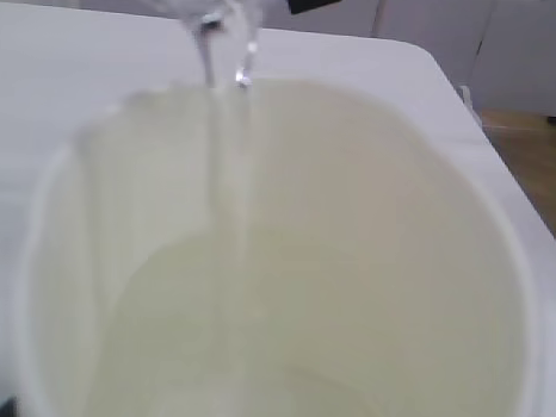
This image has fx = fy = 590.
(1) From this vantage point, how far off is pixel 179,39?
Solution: 44.6 centimeters.
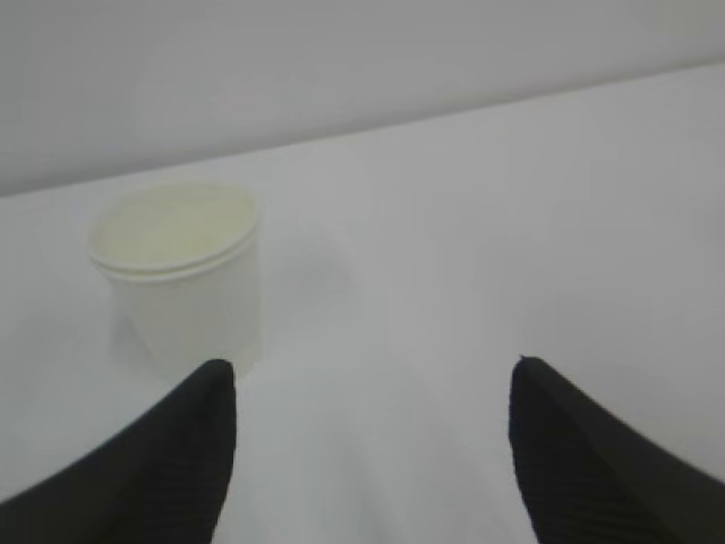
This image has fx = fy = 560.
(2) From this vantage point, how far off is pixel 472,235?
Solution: 37.0 centimeters.
